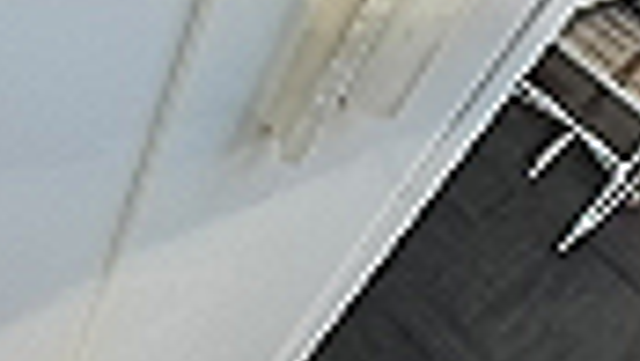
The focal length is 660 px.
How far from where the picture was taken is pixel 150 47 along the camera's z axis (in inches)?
9.70

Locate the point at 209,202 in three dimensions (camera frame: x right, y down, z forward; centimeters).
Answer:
(-6.4, 1.2, 38.6)

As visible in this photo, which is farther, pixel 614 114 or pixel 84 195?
pixel 614 114

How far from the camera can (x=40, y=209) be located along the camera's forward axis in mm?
276

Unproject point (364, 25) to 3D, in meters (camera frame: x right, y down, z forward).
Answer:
(0.019, -0.065, 0.273)

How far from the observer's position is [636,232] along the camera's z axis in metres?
2.127

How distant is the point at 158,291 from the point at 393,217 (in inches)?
16.04

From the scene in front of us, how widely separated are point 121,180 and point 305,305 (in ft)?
1.760

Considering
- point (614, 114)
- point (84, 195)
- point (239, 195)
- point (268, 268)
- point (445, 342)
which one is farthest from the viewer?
point (614, 114)

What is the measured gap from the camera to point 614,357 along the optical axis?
66.01 inches

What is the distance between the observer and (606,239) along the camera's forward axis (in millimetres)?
2038

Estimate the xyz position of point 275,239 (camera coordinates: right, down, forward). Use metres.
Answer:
(-0.035, 0.046, 0.526)

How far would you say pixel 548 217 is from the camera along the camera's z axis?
2005 millimetres

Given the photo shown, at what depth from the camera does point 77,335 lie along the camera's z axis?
1.296 feet

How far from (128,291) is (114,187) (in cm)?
12.0

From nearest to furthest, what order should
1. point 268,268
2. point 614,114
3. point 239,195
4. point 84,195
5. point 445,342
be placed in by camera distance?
1. point 84,195
2. point 239,195
3. point 268,268
4. point 445,342
5. point 614,114

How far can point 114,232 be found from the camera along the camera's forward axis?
334mm

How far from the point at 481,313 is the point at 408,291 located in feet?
0.653

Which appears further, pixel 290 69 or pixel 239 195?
pixel 239 195

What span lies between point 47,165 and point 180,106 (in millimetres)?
60

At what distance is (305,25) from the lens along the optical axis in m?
0.296

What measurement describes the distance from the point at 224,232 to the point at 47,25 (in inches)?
9.67

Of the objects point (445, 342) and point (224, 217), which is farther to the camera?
point (445, 342)
